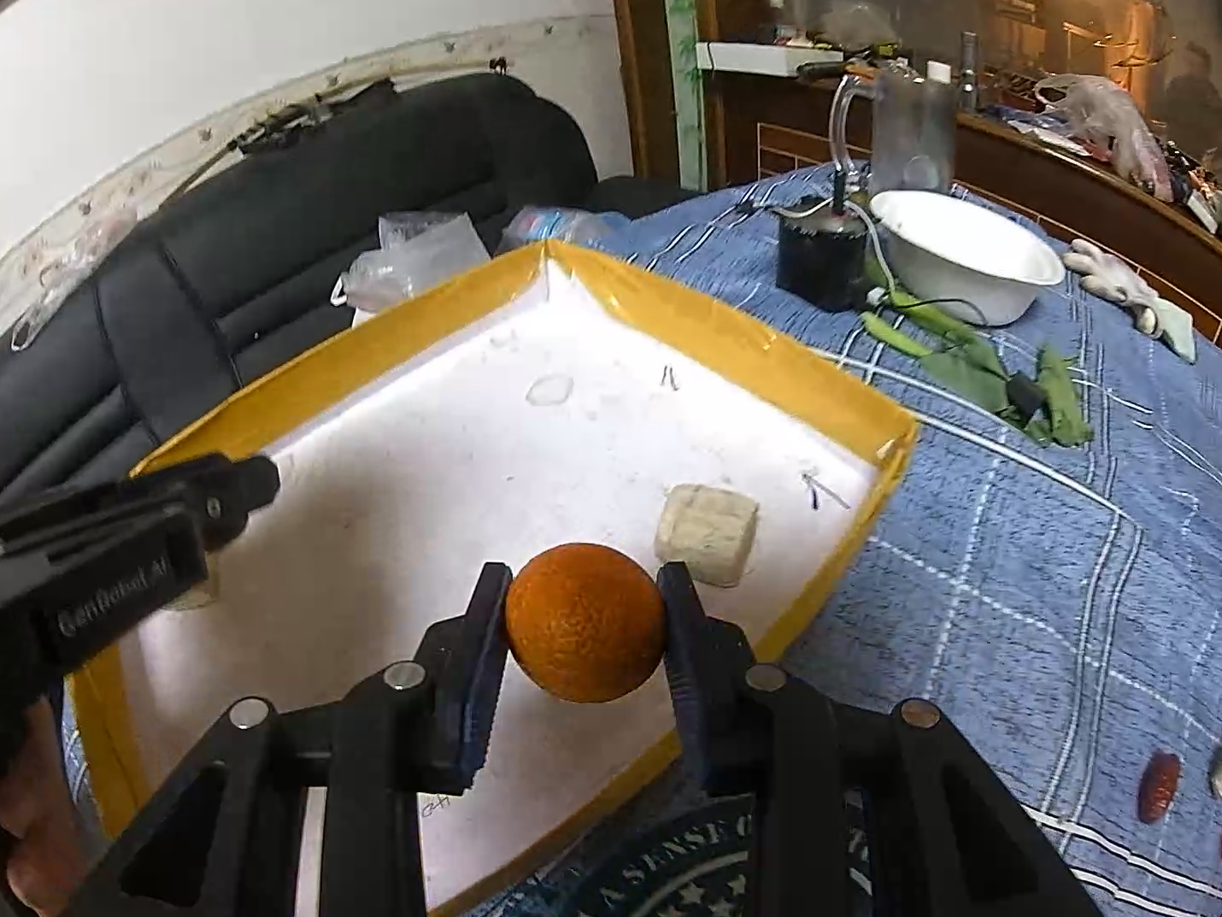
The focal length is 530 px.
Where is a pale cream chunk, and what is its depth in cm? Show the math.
Pixel: (707, 535)
Edges: (659, 519), (752, 546)
Apparent size = sqrt((752 - 659)^2 + (546 - 519)^2) = 97 px
Actual size ≈ 3.2 cm
Distance = focal length * actual size / apparent size = 530 * 3.2 / 97 = 17.5 cm
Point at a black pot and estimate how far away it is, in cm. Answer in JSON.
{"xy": [820, 260], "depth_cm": 27.1}
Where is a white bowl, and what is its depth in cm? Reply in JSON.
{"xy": [968, 253], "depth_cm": 29.5}
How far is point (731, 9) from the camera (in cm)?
77.7
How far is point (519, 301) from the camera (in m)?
0.300
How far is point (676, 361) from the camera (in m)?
0.259
